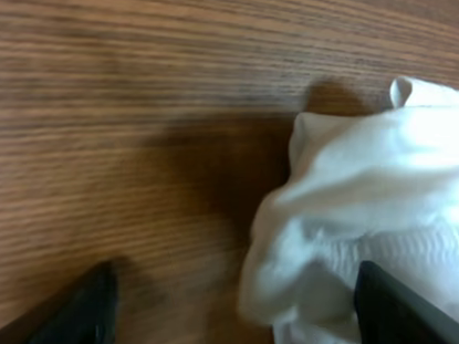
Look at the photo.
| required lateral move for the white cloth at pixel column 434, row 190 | right |
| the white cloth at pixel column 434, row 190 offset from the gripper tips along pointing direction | 0.3 inches |
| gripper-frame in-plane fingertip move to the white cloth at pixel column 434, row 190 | 2.0 inches to the right and 0.9 inches up |
